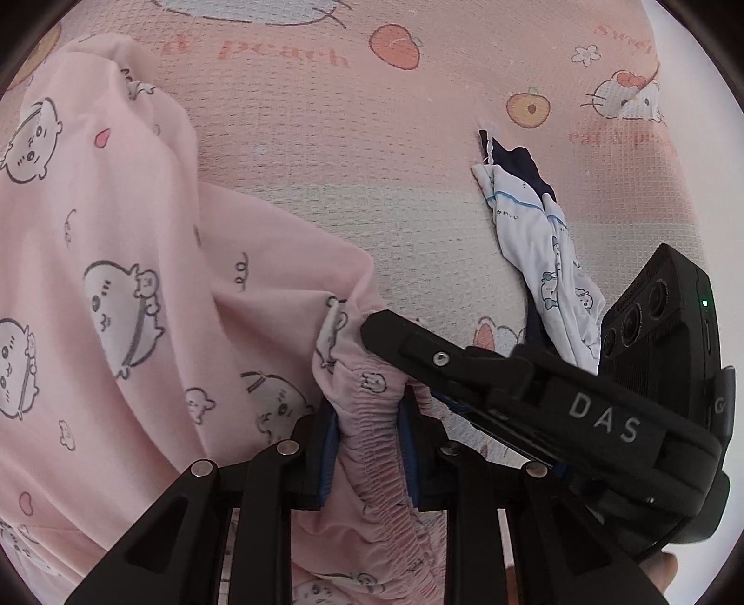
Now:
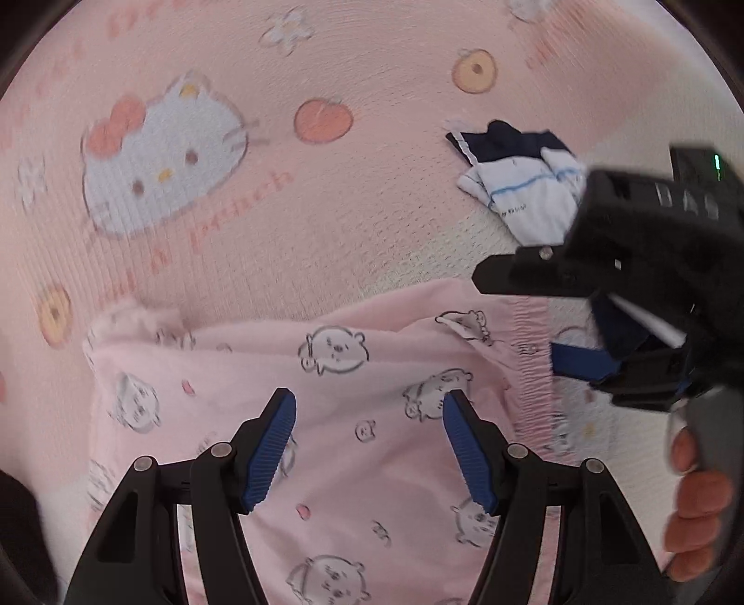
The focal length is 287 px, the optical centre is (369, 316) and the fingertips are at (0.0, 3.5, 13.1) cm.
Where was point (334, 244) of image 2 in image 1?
[354, 134]
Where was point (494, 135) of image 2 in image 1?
[518, 158]
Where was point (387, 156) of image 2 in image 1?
[426, 108]
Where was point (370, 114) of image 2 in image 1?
[431, 73]
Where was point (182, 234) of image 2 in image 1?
[217, 39]
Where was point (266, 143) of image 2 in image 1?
[343, 27]
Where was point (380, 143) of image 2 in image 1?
[426, 96]
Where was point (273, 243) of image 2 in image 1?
[301, 96]
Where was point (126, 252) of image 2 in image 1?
[150, 22]
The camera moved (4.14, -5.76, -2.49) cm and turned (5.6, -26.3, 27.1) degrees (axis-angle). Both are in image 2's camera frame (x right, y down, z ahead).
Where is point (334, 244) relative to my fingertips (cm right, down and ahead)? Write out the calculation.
Same point in image 1: (354, 134)
Lens distortion: too large to triangulate
Estimated depth ≈ 20.9 cm
Right of the camera ≈ -2.6 cm
Down from the camera ≈ -5.4 cm
From the fingertips = (right, down, depth) − fingertips = (-2.6, -5.4, 20.9) − (0.0, 3.5, 13.1) = (-2.6, -8.9, 7.8) cm
Between the fingers? no
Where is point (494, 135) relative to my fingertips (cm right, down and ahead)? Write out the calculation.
Same point in image 1: (518, 158)
Lens distortion: too large to triangulate
Estimated depth ≈ 21.8 cm
Right of the camera ≈ 12.2 cm
Down from the camera ≈ -17.5 cm
From the fingertips = (right, down, depth) − fingertips = (12.2, -17.5, 21.8) − (0.0, 3.5, 13.1) = (12.2, -21.0, 8.7) cm
Between the fingers? no
